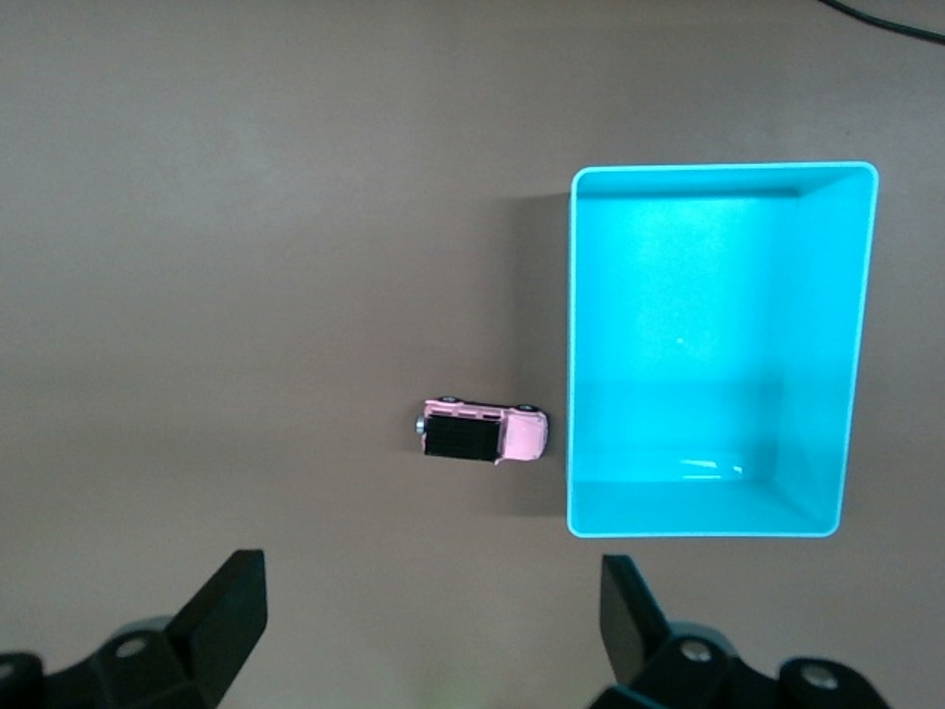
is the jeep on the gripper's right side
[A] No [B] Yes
B
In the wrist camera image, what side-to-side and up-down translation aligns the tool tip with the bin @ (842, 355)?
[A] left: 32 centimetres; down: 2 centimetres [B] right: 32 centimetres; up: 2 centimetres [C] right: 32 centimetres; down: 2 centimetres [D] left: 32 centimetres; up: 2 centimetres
B
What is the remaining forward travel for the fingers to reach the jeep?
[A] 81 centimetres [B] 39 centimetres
B
